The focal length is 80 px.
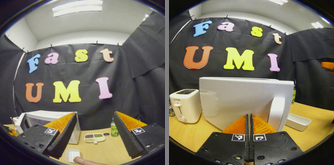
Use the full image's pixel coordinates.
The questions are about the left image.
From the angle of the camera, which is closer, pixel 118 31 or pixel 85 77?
pixel 85 77

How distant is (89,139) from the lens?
389 millimetres

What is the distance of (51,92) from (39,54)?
29.94 inches

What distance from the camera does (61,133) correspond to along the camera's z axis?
0.239 ft

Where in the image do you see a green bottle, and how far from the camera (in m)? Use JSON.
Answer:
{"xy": [114, 130], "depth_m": 0.379}

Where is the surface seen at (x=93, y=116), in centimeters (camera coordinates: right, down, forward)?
(11.7, 44.2, 74.2)

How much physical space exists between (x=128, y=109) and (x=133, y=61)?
0.723m

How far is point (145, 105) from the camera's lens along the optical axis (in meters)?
0.546

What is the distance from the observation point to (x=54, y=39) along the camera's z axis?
5.843 ft

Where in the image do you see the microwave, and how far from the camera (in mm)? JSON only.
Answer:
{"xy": [43, 119], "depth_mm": 397}

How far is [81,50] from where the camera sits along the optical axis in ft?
3.462

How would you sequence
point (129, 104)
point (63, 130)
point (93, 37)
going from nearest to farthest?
point (63, 130), point (129, 104), point (93, 37)

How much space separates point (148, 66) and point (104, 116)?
0.810 metres

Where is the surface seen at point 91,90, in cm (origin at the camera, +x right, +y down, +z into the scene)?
(10.0, 10.9, 85.9)

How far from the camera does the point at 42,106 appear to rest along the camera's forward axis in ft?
2.659

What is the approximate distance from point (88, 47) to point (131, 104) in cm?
115.1

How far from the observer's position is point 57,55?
104.9 cm

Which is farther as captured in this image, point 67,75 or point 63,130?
point 67,75

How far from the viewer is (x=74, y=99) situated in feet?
2.759
